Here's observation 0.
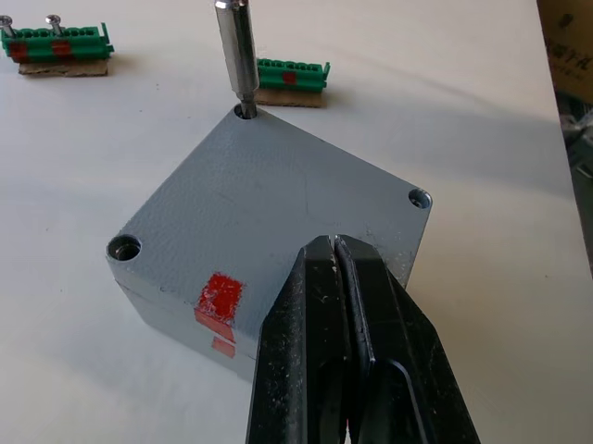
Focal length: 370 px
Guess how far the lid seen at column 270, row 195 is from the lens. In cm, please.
~11.2 centimeters
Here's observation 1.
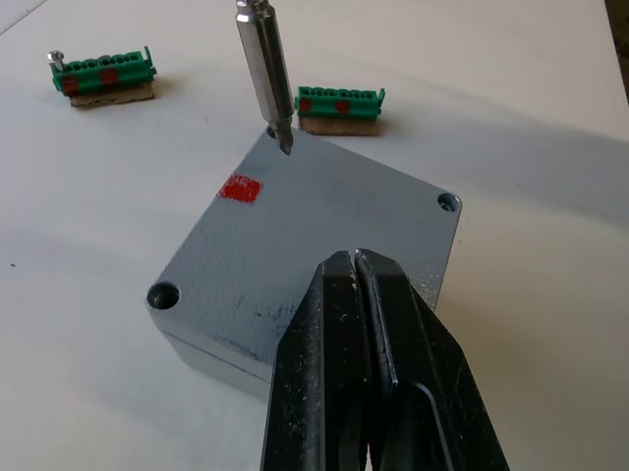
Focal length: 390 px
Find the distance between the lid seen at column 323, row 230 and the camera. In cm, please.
~11.4 centimeters
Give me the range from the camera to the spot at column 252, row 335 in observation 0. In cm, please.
~8.8 centimeters
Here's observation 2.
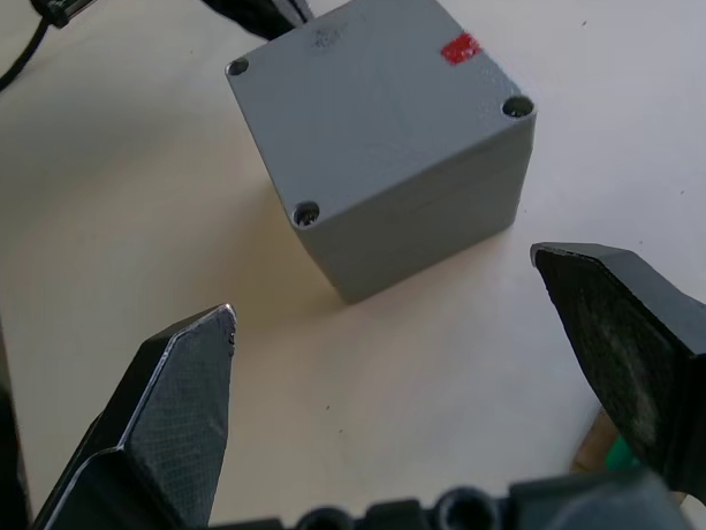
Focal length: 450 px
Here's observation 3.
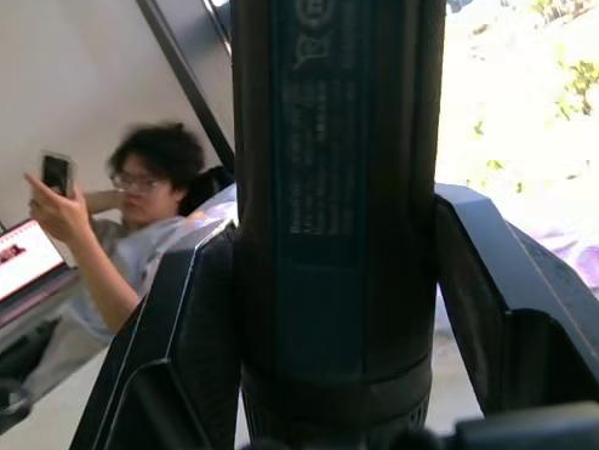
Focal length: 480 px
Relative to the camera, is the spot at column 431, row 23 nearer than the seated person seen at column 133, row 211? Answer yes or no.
yes
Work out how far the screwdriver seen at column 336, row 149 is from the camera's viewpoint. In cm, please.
~6.9 centimeters
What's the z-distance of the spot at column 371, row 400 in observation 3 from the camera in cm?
~8.5 centimeters
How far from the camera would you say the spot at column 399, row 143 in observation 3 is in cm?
~7.1 centimeters
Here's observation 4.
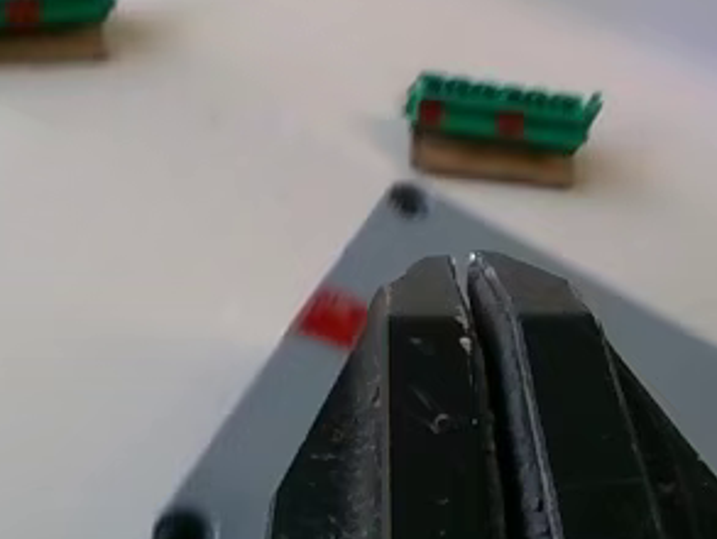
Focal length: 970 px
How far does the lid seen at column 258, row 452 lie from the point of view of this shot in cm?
~13.4 centimeters
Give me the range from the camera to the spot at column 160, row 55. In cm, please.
~24.2 centimeters
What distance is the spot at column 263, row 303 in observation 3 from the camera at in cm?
~8.1 centimeters
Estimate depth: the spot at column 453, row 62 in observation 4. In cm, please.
~26.6 centimeters
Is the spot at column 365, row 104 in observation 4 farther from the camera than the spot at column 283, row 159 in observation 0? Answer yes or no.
yes
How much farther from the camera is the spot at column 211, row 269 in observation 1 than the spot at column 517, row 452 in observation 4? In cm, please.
3.6 centimeters
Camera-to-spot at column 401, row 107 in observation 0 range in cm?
~23.2 centimeters
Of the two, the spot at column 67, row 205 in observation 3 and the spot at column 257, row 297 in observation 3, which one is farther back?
the spot at column 67, row 205 in observation 3
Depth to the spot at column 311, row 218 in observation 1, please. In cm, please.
~11.6 centimeters
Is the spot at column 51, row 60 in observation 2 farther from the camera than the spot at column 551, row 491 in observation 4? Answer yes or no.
yes
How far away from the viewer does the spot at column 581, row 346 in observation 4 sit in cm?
~7.3 centimeters
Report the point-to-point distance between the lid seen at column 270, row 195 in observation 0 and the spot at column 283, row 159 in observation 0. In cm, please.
~1.5 centimeters
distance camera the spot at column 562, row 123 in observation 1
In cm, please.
~25.4 centimeters
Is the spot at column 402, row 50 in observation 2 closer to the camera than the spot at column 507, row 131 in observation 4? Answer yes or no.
yes
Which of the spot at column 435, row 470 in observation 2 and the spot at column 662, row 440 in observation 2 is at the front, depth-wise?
the spot at column 662, row 440 in observation 2
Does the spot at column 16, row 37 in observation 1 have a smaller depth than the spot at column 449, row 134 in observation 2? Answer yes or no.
no
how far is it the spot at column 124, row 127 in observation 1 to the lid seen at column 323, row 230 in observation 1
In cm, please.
~13.8 centimeters
